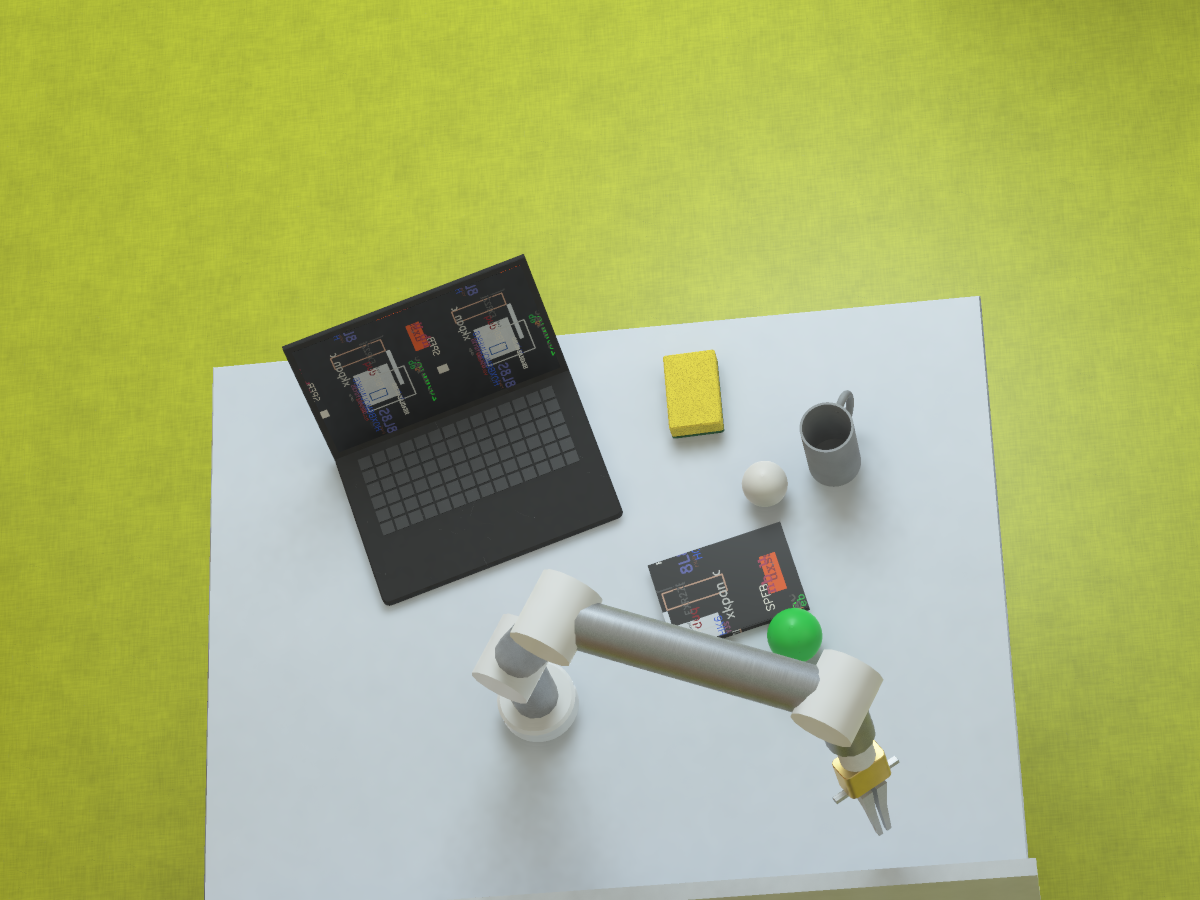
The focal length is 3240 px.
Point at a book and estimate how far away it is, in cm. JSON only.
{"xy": [730, 583], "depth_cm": 396.3}
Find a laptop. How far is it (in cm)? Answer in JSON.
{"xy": [455, 430], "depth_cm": 409.8}
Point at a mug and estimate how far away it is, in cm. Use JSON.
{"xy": [831, 441], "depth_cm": 402.3}
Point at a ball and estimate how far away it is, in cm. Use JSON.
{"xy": [764, 483], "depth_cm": 396.0}
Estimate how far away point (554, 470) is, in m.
4.06
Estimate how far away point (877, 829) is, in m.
3.66
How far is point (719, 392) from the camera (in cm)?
405.3
